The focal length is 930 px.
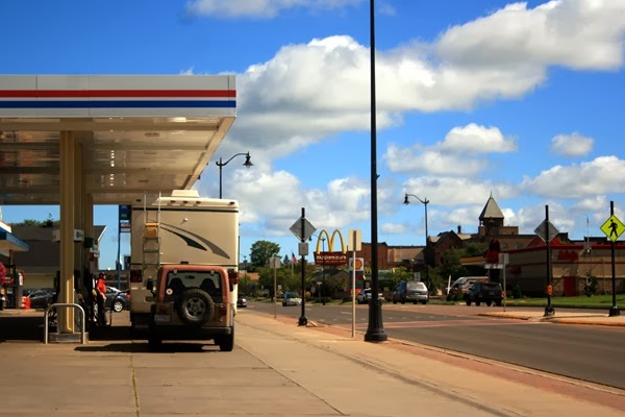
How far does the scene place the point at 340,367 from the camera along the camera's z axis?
1707 centimetres

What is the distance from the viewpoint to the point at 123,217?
5880cm

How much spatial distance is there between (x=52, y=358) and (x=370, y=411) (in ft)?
28.6

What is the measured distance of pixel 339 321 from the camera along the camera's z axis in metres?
37.6

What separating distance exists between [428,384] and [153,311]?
730 centimetres

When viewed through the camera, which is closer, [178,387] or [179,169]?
[178,387]

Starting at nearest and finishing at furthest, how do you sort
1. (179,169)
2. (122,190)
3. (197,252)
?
(197,252) < (179,169) < (122,190)

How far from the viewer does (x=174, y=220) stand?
22.9m

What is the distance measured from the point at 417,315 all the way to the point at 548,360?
74.8ft

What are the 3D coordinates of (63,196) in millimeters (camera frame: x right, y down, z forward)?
(-6106, -293, 22714)

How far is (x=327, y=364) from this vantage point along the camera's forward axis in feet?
58.0

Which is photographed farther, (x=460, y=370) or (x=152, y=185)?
(x=152, y=185)

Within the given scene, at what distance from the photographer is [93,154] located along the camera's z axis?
29054mm

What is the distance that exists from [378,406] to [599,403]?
325cm

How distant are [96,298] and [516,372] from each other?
17.2 meters

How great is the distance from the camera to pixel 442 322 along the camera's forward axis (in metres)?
35.5

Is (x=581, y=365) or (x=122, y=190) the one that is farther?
(x=122, y=190)

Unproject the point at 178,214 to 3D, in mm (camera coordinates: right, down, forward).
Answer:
(-3308, 142, 22942)

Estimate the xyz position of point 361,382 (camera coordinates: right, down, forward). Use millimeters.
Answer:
(788, 2761, 14793)

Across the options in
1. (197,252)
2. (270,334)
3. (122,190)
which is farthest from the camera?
(122,190)

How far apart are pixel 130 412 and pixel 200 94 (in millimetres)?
12313

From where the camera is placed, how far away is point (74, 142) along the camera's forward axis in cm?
2404

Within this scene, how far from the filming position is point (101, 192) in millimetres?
39563
